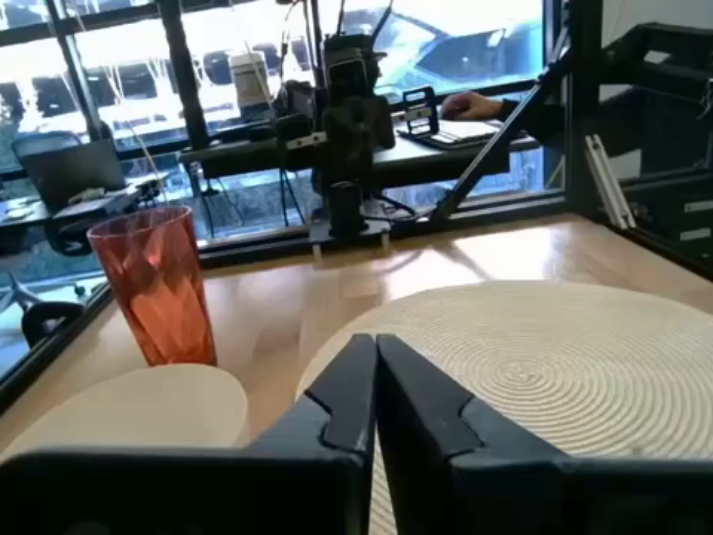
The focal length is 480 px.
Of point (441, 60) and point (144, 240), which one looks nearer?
point (144, 240)

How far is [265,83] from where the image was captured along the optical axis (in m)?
1.40

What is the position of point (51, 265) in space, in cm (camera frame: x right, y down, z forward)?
(-212.6, -1.6, 320.5)

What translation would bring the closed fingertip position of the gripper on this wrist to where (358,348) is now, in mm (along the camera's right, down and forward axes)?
(-3, -4, -15)

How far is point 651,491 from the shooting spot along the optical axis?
1.39 inches

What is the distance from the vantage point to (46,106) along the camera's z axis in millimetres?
3140

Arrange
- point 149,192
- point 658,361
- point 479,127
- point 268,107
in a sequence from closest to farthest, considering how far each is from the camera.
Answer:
point 658,361 → point 479,127 → point 268,107 → point 149,192

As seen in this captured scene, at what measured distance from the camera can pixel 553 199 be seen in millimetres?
774

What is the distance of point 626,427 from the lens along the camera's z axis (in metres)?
0.33

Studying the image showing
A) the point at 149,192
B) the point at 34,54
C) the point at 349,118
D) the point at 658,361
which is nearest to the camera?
the point at 658,361

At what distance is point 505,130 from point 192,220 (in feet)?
1.61

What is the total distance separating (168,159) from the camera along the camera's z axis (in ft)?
10.42

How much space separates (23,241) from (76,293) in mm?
621

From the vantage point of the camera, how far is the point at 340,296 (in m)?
0.60

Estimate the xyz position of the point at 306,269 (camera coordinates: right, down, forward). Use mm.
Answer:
(-74, 3, 702)

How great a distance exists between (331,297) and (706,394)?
377mm

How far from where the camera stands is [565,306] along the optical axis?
492 mm

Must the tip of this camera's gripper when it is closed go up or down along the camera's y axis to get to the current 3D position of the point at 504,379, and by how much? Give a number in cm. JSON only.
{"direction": "down", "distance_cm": 7.1}

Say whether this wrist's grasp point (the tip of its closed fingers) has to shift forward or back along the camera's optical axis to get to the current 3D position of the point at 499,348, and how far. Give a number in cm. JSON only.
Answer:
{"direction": "forward", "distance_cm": 33.0}

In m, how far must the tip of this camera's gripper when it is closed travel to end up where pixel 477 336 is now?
0.37

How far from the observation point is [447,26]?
3.23 metres

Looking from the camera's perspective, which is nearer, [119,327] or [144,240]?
[144,240]

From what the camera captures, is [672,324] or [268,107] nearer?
[672,324]

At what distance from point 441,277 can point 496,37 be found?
319.0cm

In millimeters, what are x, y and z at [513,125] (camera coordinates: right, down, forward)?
(229, -208, 719)

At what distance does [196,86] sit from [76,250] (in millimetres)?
1913

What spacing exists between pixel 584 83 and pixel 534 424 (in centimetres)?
54.4
